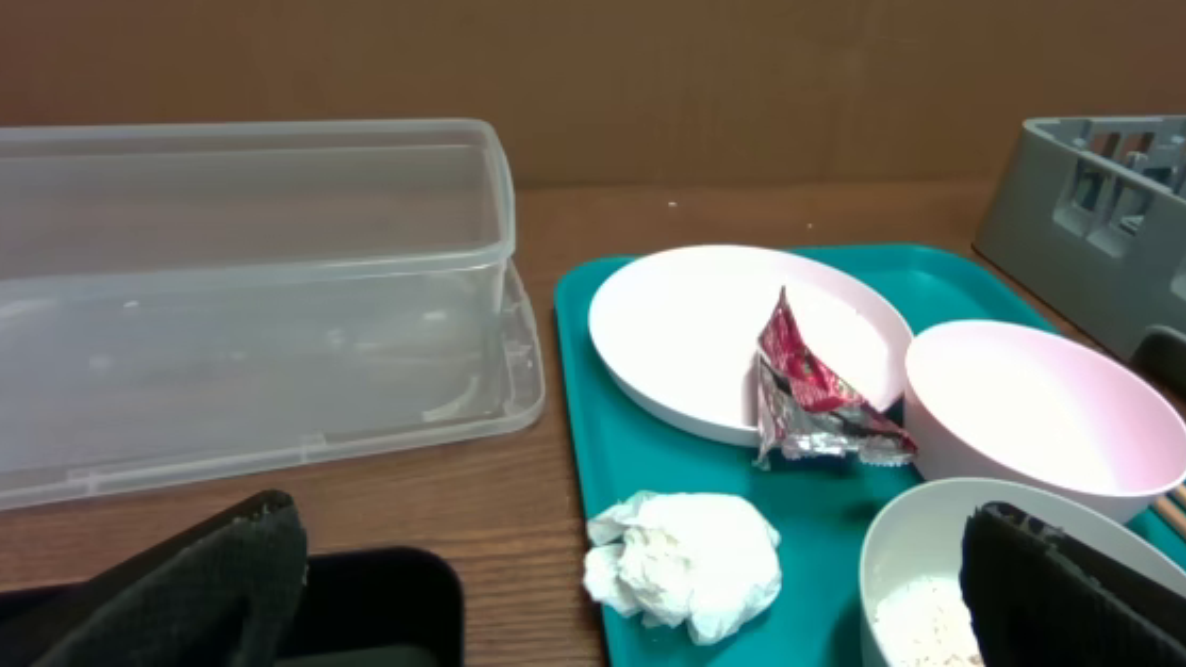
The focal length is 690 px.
Is a small rightward camera yaw a good way to centre the red wrapper? Return JSON.
Answer:
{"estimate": "yes"}
In a selfie-style mirrored version of this photo, is the red wrapper on the left side? Return JSON.
Answer:
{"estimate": "yes"}
